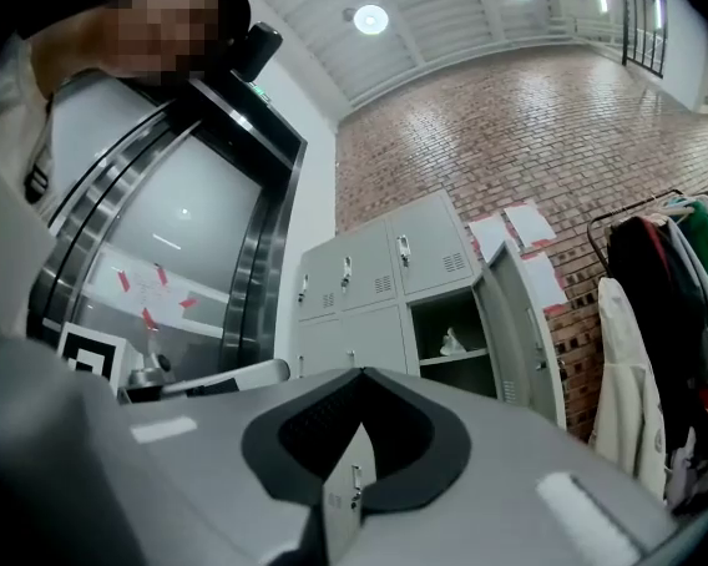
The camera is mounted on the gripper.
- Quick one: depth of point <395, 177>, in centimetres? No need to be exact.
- Looks like 157 centimetres.
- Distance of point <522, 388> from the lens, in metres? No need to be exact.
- Approximately 0.32 metres.
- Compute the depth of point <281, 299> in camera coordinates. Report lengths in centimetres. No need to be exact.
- 99 centimetres from the camera.
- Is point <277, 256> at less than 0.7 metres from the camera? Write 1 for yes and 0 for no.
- 0
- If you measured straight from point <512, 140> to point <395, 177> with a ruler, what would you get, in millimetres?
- roughly 1074 millimetres
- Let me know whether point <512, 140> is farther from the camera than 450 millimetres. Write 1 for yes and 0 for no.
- 1
